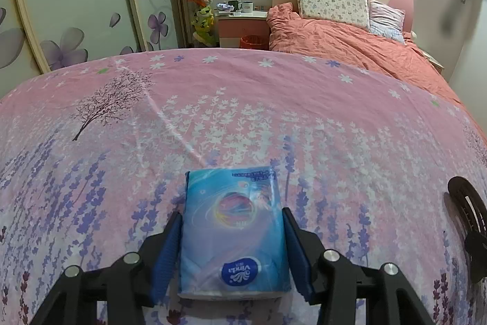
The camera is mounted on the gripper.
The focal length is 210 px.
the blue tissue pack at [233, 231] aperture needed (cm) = 5.1
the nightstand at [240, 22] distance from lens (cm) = 150.7
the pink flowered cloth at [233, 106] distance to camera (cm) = 19.8
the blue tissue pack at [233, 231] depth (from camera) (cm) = 10.0
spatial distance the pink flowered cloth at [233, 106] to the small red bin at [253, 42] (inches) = 68.6
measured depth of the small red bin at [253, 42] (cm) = 160.8
